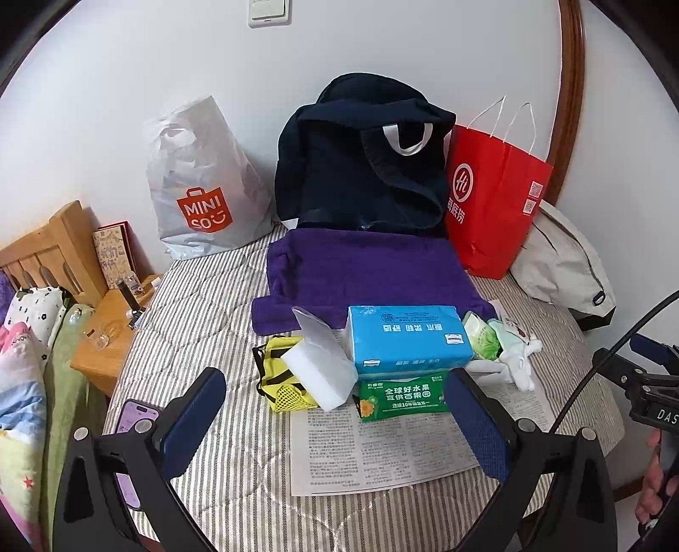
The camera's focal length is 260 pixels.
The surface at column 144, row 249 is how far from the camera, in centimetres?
64.7
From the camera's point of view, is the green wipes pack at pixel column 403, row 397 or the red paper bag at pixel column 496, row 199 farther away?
red paper bag
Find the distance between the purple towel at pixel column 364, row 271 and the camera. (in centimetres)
47.2
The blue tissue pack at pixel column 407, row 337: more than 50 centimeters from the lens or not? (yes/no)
no
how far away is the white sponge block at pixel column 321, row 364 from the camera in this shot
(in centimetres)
26.4
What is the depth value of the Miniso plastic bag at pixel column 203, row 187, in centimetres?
36.2
